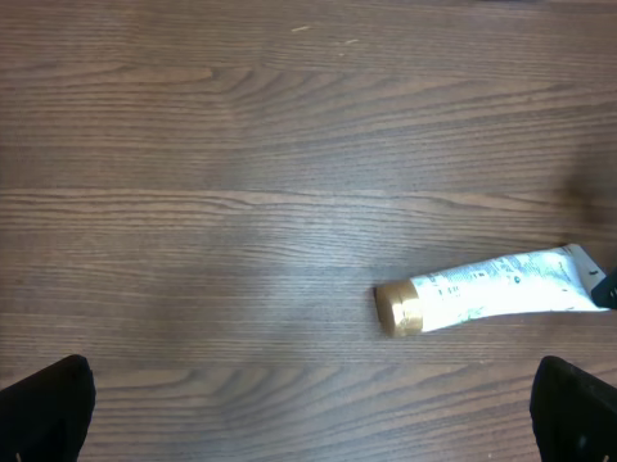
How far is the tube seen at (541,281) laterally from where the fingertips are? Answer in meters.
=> Something like 0.21 meters right.
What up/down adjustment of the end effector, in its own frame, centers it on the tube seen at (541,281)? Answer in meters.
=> Shift 0.13 meters down.
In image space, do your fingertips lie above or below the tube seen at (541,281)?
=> The fingertips appear below the tube seen at (541,281) in the photo.
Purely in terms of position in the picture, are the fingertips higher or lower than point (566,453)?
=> The fingertips are higher in the picture.
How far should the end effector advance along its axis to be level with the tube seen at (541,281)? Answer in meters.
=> About 0.24 meters.
